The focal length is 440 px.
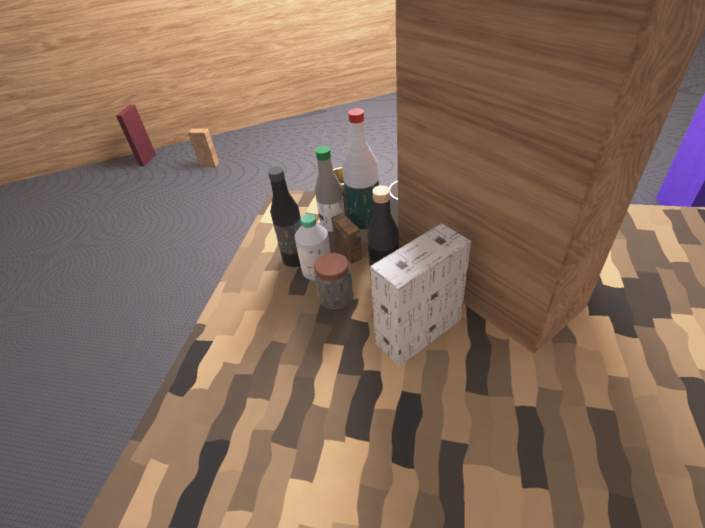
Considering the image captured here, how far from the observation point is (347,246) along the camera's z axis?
0.95 metres

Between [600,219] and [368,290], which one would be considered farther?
[368,290]

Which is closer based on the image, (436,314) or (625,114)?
(625,114)

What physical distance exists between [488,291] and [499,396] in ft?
0.59

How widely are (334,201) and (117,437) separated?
112.8 cm

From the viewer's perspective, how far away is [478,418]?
2.275ft

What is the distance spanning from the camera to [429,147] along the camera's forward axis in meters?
0.73

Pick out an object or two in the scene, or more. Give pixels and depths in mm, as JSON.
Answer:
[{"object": "box", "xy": [347, 237], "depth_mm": 934}, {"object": "bottle", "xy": [328, 192], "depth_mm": 933}, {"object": "jar", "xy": [333, 281], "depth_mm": 828}]

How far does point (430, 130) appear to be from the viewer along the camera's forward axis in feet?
2.33

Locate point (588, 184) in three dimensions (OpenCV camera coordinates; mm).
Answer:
(289, -97, 539)

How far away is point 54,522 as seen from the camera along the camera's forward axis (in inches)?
49.72

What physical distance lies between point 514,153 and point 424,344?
1.202ft

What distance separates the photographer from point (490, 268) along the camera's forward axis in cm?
75.4

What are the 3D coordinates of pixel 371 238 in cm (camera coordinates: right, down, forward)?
(3.5, -4.7, 82.0)

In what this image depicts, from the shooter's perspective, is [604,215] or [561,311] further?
[561,311]

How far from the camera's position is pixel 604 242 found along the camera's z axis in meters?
0.69

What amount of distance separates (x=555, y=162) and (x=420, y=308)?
293 millimetres

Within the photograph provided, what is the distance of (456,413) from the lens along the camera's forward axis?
2.306 feet
